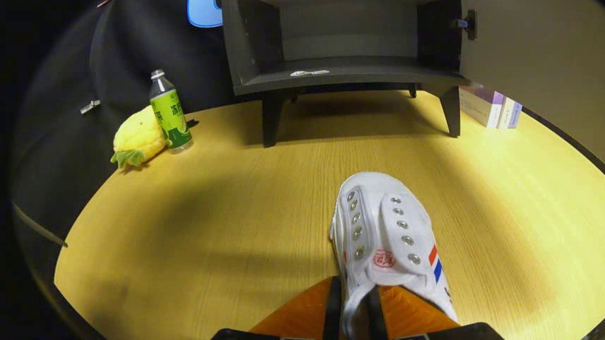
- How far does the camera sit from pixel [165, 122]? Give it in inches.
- 15.6 in
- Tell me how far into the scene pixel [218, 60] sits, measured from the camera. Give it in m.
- 0.591 m
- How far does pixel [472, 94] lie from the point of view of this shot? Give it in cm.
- 38.0 cm
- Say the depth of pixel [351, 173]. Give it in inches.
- 11.4 in
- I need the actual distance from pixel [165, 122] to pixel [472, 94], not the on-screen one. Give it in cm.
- 64.4 cm
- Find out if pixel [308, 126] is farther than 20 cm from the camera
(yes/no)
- yes
